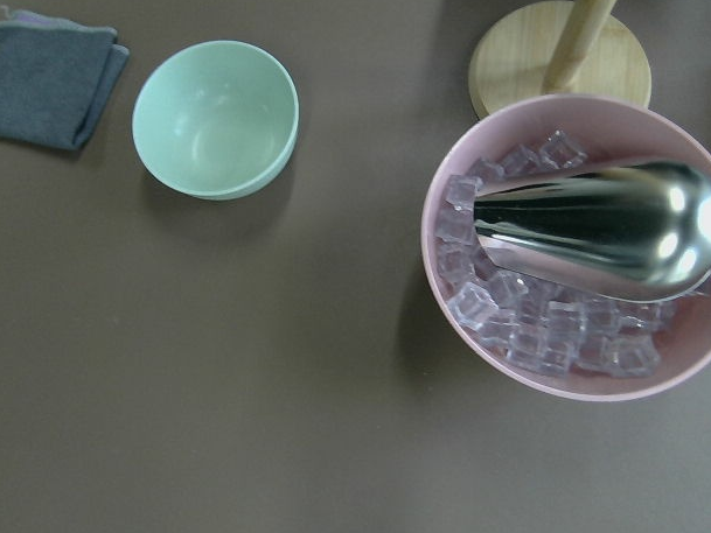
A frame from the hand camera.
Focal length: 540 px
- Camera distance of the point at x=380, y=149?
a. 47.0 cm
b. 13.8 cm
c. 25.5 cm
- a
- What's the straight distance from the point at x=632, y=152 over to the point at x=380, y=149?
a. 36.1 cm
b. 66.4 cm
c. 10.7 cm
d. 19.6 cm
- d
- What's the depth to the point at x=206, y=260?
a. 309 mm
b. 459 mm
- b
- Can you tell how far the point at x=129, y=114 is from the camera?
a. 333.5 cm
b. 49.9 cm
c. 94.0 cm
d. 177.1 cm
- b
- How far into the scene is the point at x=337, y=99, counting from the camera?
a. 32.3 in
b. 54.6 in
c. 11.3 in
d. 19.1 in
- d
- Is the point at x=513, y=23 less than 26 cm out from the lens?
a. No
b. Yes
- a
